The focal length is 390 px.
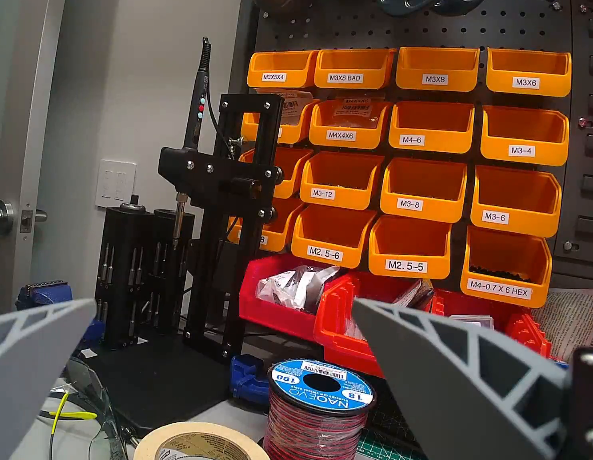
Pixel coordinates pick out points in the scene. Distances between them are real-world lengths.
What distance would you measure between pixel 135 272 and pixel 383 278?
1.030 feet

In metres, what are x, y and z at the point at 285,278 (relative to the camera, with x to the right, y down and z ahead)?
(-0.010, 0.061, 0.487)

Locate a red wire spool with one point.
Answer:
(317, 429)

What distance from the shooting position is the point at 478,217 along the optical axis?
1.472 feet

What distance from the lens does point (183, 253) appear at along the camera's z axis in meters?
0.56

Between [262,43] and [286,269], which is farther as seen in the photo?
[262,43]

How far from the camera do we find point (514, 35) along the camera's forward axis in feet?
1.61

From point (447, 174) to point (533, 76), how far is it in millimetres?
143

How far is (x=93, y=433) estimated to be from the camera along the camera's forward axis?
0.33 m

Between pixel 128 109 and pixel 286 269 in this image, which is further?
pixel 128 109

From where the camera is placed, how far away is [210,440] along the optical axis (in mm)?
342

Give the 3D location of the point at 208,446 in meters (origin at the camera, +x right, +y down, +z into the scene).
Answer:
(-0.075, 0.197, 0.341)

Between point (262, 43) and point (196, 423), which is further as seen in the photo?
point (262, 43)

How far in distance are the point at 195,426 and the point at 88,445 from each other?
0.323 ft

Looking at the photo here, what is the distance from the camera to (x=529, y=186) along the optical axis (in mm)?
458

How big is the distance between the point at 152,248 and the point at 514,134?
1.562 feet

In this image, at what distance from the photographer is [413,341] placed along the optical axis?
0.09 metres

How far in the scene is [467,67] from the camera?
46.0 cm
